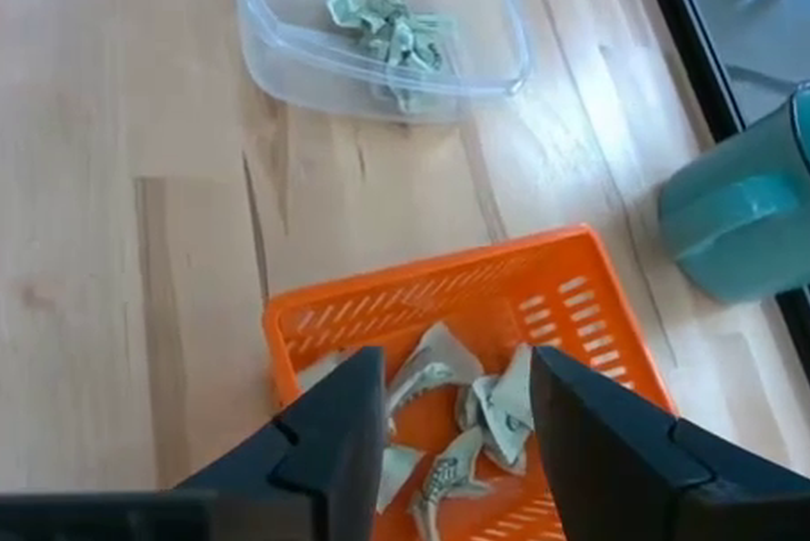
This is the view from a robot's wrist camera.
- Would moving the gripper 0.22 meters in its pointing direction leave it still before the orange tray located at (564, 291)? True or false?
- False.
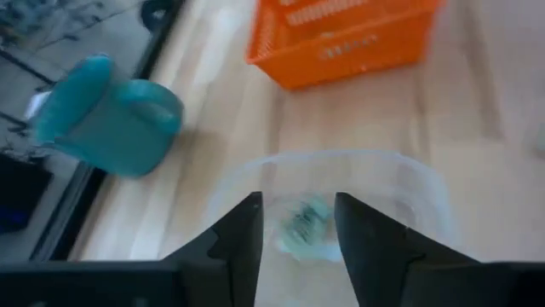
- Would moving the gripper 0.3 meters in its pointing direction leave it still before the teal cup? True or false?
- False.
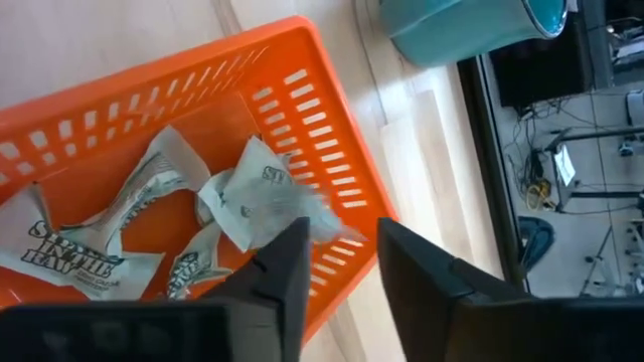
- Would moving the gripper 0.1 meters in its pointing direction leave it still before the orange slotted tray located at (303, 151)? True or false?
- False.
